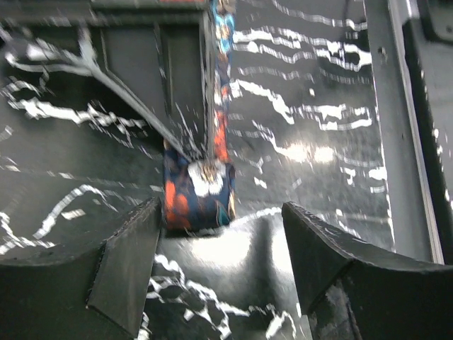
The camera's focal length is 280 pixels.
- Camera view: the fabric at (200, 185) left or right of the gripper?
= left
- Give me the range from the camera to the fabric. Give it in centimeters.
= 13.3
